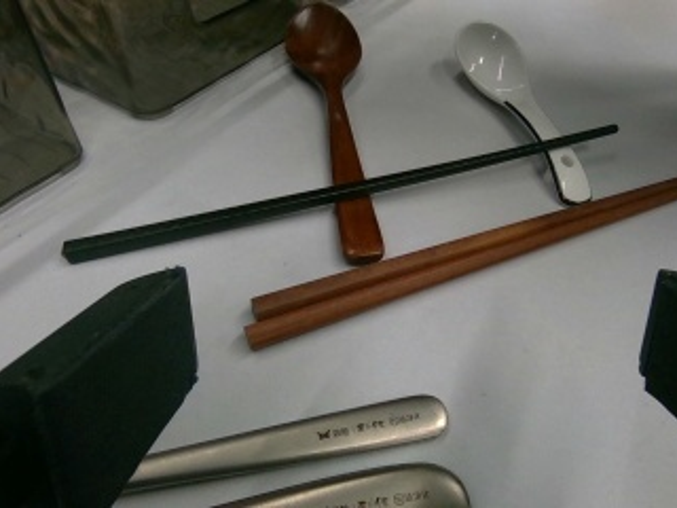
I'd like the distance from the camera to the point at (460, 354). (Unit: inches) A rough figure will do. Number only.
6
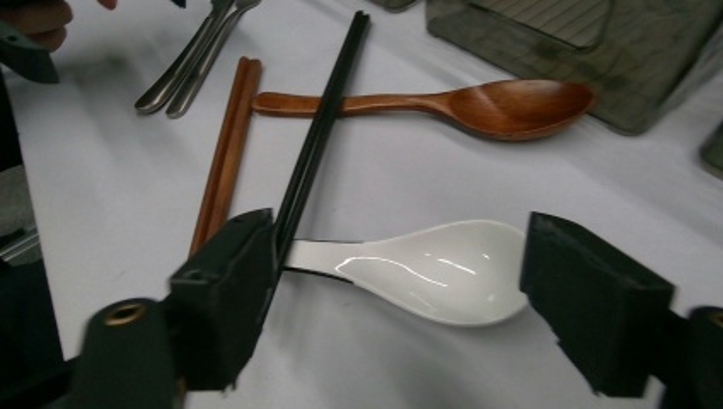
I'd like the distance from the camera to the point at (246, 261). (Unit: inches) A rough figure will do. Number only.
3
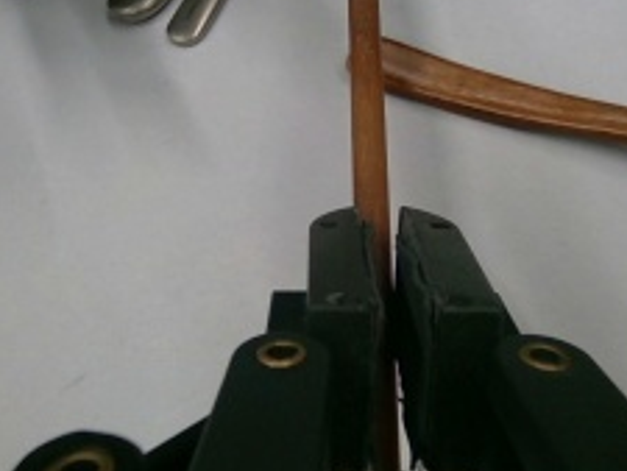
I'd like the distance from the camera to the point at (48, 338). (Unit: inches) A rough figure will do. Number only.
6
